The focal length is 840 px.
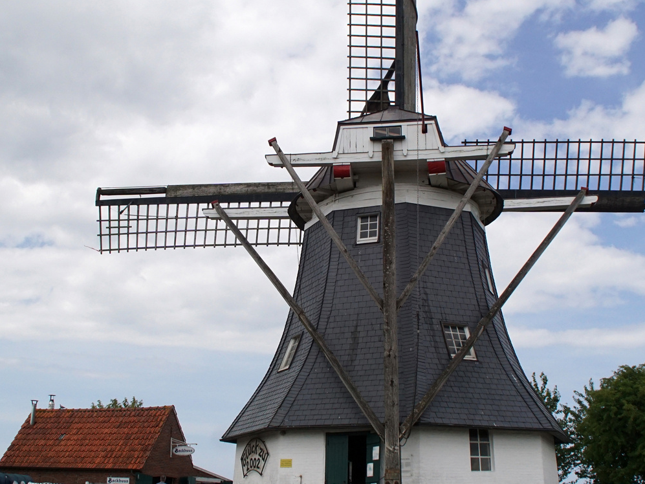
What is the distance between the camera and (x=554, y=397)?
27.2 metres

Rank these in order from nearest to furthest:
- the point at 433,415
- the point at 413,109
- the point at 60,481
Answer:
1. the point at 433,415
2. the point at 413,109
3. the point at 60,481

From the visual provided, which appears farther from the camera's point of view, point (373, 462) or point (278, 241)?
point (278, 241)

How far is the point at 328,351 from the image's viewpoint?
15271 millimetres

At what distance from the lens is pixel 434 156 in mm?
16132

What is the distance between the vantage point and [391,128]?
56.0ft

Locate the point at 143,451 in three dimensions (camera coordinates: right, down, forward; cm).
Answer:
(-553, 650, 2678)

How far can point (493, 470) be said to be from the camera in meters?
15.2

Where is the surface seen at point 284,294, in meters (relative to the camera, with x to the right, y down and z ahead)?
(-0.68, 0.95, 15.57)

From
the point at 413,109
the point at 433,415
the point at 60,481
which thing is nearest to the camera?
the point at 433,415

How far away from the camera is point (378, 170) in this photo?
57.3 ft

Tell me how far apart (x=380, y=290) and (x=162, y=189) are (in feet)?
21.4

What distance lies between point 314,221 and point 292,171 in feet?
12.9

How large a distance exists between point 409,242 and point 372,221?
41.0 inches

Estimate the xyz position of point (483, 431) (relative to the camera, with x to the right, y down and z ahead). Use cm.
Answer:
(298, 351, 1553)

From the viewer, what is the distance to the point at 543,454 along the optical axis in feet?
51.7

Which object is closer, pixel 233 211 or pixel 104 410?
pixel 233 211

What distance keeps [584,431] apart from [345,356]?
658 cm

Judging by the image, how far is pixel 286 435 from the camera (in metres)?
15.9

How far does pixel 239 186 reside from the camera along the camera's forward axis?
19497 mm

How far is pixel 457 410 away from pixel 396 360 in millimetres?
2098

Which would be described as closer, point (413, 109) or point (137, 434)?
point (413, 109)

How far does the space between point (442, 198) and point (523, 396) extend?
4374 mm
